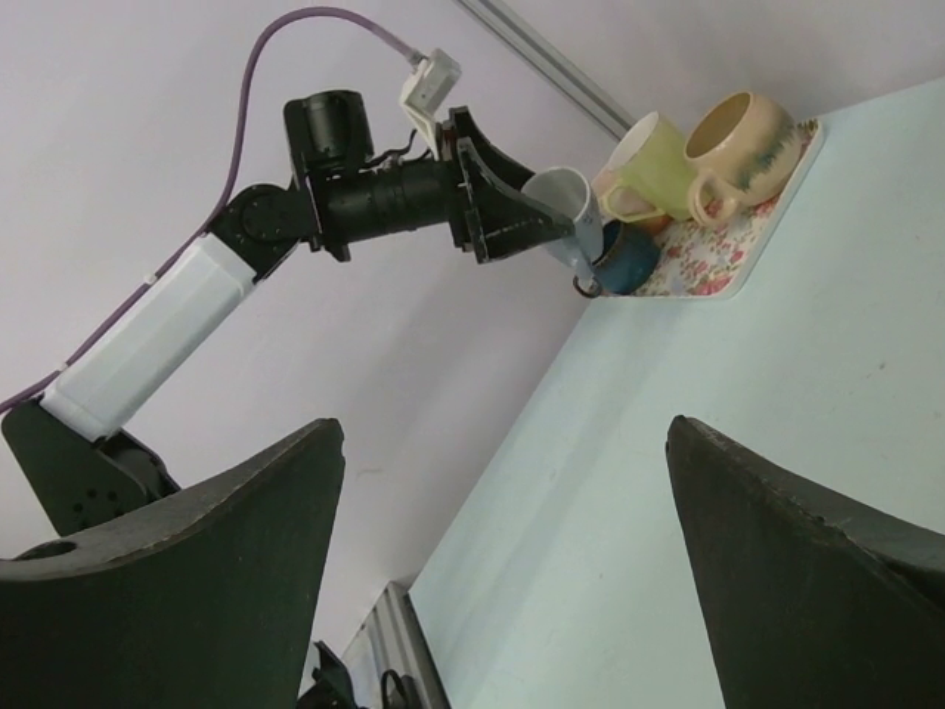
Operator: If a horizontal line sweeps down the photo from its top edge, which would it touch first, the blue cup @ x=625, y=265 or the tan cup @ x=743, y=146?
A. the tan cup
B. the blue cup
Robot: A
Operator: To keep the white cup @ x=560, y=188 from colliding with the tan cup @ x=743, y=146, which sideways direction in the image should it not be moved, right or left?
A. right
B. left
Robot: A
